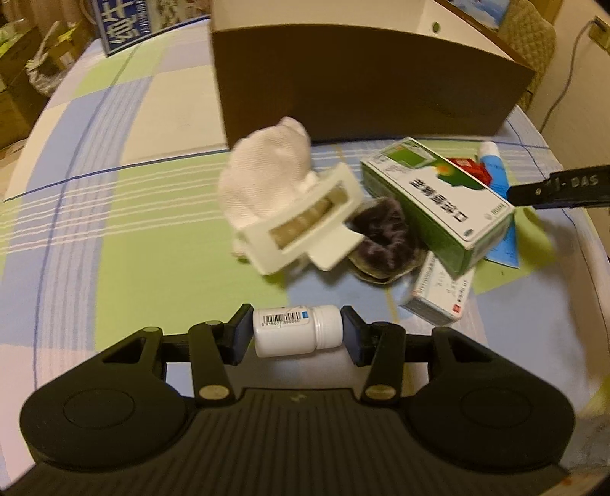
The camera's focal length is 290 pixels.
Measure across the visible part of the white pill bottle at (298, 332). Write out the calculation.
True size ≈ 2.4 cm
Edges: (296, 306), (300, 354)
Size in pixels = √((300 - 296)² + (354 - 306)²) = 48 px
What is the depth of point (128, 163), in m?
0.236
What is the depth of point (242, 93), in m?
0.187
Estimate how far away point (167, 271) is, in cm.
19.2
